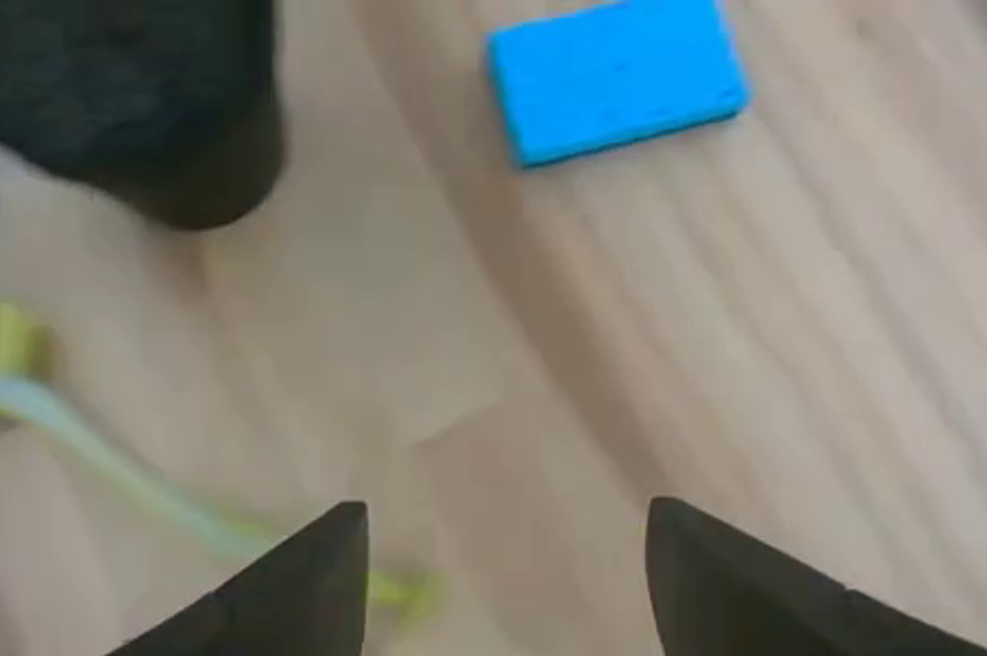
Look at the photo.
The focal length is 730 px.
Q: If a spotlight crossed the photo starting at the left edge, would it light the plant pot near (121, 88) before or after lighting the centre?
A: Before.
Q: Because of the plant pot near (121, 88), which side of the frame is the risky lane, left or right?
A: Left.
